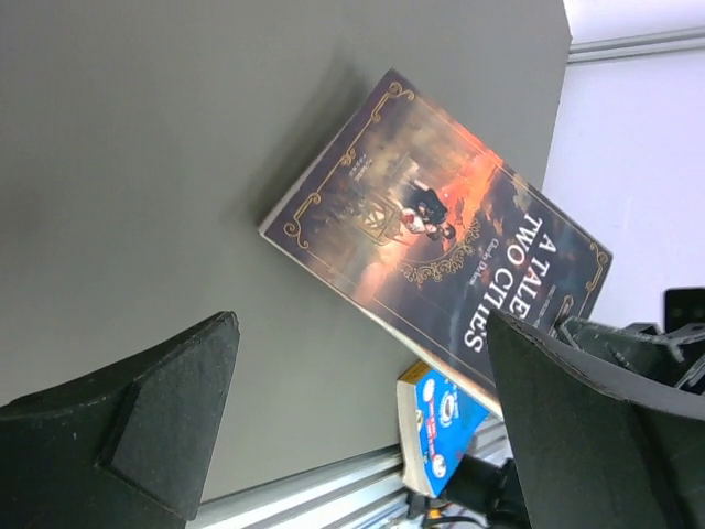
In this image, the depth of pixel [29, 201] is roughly 17 centimeters.
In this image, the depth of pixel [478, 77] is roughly 48 centimeters.
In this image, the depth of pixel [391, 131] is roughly 27 centimeters.
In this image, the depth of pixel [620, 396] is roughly 8 centimeters.
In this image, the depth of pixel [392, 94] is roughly 27 centimeters.
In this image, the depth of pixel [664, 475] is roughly 6 centimeters.
